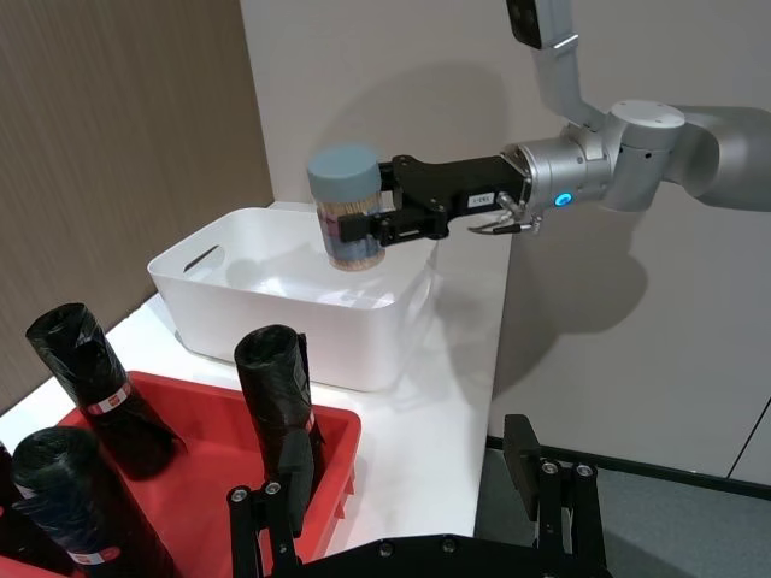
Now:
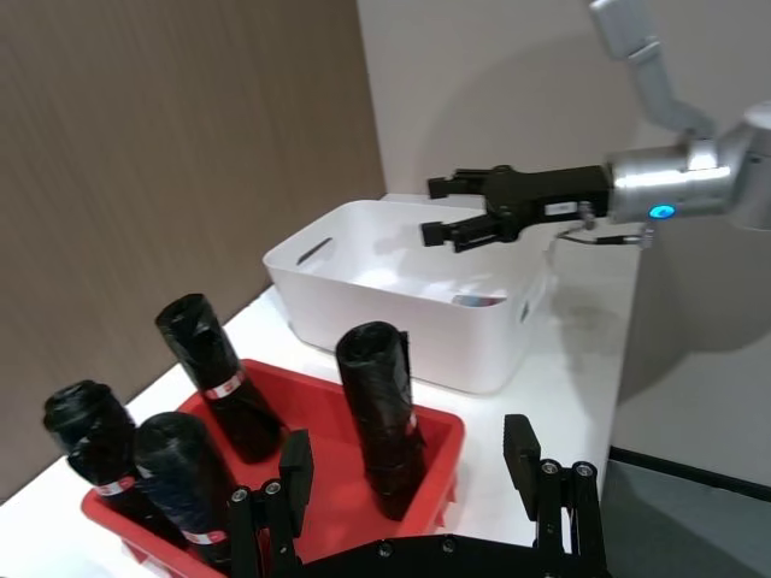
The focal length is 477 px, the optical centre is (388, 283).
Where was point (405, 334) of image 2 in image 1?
[303, 336]
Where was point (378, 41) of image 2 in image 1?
[265, 48]
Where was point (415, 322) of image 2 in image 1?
[309, 325]
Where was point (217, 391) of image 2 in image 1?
[101, 406]
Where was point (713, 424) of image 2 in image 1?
[572, 407]
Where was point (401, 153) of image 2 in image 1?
[289, 160]
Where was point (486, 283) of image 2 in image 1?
[375, 287]
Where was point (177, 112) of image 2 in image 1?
[42, 106]
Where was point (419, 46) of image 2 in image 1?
[306, 57]
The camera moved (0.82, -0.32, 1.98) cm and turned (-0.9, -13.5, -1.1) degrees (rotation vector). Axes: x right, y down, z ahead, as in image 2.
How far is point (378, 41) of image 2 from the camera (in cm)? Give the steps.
In image 1: (265, 48)
Lens distortion: small
Without the rotation = (265, 48) rotated by (0.9, 13.5, 1.1) degrees = (384, 45)
Parallax in x = 384 − 378 = 6 px, too small to triangulate
Depth ≈ 83.8 cm
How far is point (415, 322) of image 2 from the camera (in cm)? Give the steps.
In image 1: (309, 325)
Lens distortion: small
Without the rotation = (309, 325) rotated by (0.9, 13.5, 1.1) degrees = (421, 317)
Parallax in x = 421 − 415 = 6 px, too small to triangulate
Depth ≈ 45.6 cm
